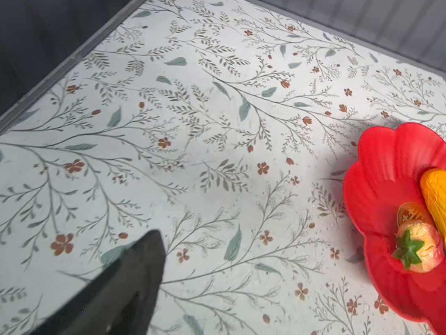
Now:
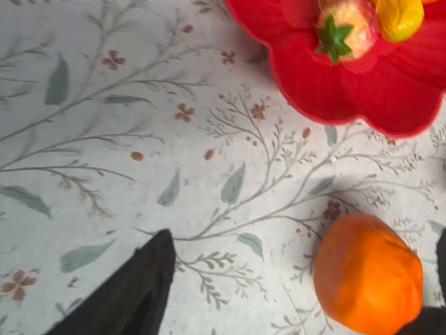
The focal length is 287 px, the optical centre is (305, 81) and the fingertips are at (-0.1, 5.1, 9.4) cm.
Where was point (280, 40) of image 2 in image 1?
[370, 236]
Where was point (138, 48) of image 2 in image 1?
[281, 232]
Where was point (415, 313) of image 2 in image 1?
out of view
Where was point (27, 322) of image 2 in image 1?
out of view
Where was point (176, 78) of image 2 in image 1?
[300, 260]
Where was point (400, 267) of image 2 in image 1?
out of view
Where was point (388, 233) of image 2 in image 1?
out of view
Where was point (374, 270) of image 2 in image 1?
out of view
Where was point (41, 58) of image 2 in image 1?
[229, 226]
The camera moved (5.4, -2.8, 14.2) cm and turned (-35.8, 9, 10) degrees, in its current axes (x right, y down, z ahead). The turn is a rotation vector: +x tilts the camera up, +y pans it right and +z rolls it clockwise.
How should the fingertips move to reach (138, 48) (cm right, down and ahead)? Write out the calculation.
Match in image 1: (281, 232)
Lens distortion: small
Without the rotation = (281, 232) rotated by (35.8, -9, -10) degrees = (248, 47)
Parallax in x = 248 - 138 = 110 px
Pixels from centre = 248 - 305 = -57 px
Depth = (focal length × move right - pixels from centre × move ahead) / parallax = (287 × 5.4 - (-57) × 14.2) / 110 = (1549.8 - (-809.4)) / 110 = 2359.2 / 110 = 21.4 cm
Right of the camera ≈ -12.5 cm
Down from the camera ≈ -2.3 cm
From the fingertips = (right, down, depth) - fingertips = (-12.5, -2.3, 21.4) - (-0.1, 5.1, 9.4) = (-12.4, -7.4, 12.0) cm
Is that point where the fingertips would close? no
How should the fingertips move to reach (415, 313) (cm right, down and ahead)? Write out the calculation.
Match in image 1: out of view, so can't triangulate
Depth ≈ 19.4 cm
Right of the camera ≈ 7.5 cm
Down from the camera ≈ 14.7 cm
From the fingertips = (right, down, depth) - fingertips = (7.5, 14.7, 19.4) - (-0.1, 5.1, 9.4) = (7.6, 9.6, 10.0) cm
Is that point where the fingertips would close? no
